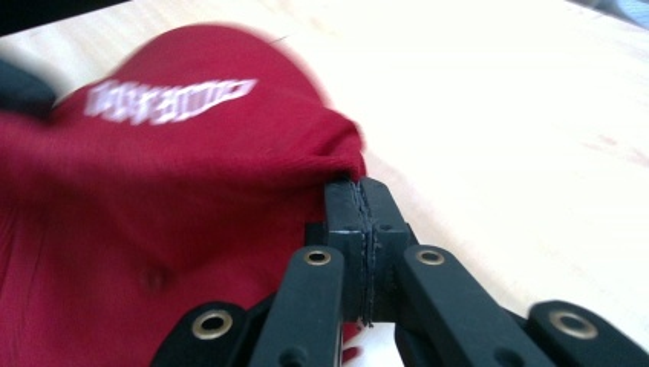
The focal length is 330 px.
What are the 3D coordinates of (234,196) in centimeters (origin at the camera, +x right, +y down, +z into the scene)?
(-3.1, 0.5, 11.6)

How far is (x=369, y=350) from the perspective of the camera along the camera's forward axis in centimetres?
12.9

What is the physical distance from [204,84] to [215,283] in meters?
0.103

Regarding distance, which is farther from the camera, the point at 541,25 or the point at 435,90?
the point at 541,25

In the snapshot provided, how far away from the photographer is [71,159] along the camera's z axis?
12.3cm

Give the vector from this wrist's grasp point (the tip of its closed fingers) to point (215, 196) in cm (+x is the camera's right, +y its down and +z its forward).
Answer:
(-4.7, -0.2, 0.4)

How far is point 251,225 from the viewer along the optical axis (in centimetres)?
12.6

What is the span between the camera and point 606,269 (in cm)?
16.1

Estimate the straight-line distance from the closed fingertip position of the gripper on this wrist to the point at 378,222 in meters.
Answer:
0.032

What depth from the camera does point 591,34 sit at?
0.987 ft

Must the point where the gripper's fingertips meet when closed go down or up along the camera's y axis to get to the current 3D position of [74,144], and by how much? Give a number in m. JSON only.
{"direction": "up", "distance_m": 0.022}

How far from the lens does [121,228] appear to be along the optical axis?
133 mm

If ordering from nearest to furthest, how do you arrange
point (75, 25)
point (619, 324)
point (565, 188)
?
point (619, 324), point (565, 188), point (75, 25)

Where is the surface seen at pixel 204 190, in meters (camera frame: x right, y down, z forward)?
(-0.041, 0.003, 0.115)

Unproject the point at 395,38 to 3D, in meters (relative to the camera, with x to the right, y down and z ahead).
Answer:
(0.062, -0.125, 0.288)

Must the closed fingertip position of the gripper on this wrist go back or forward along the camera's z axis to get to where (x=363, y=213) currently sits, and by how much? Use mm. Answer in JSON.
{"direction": "back", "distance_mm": 24}

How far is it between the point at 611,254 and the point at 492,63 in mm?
168

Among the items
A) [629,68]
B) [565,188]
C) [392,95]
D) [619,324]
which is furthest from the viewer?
[629,68]

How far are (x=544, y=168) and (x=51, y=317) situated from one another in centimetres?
25.1

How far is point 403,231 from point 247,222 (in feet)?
0.221

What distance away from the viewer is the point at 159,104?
164 millimetres

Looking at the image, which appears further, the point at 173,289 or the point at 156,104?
the point at 156,104

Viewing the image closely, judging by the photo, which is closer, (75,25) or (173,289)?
(173,289)

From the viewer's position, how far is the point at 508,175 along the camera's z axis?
0.197m

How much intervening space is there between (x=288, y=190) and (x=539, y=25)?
0.325 metres

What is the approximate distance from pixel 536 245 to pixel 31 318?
8.55 inches

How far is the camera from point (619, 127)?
22.5cm
